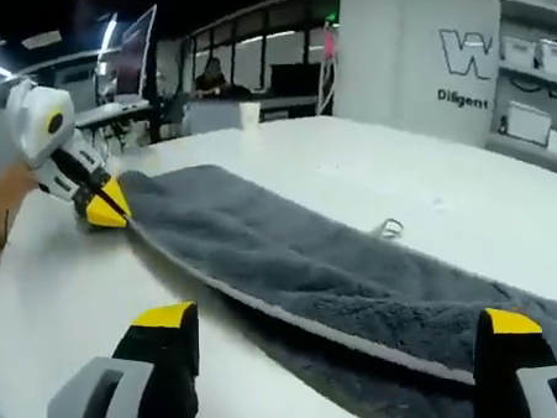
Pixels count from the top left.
- Taking the point at (446, 270) as the closer one, how much farther is the point at (306, 168) in inches? Tell me briefly.
- Close to 10.9 inches.
- how much farther is the point at (303, 134) compared to the point at (322, 182)
Measure in inches. Tell me briefly.
- Roughly 13.3 inches farther from the camera.
- Need the closer of the point at (276, 162) and the point at (530, 304) to the camera. Answer in a sentence.
- That would be the point at (530, 304).
- Give the depth of the point at (415, 365) relative to the camera. Measure in inches. Tell me briefly.
- About 4.8 inches from the camera.
- Roughly how far is the point at (306, 168) from the point at (322, 182) in the actual scene in inches? Tell me briefly.
- Straight line: 2.7 inches.
- What distance separates the point at (530, 304) from the point at (415, 365) in inches? Tell me briefly.
- ~5.3 inches
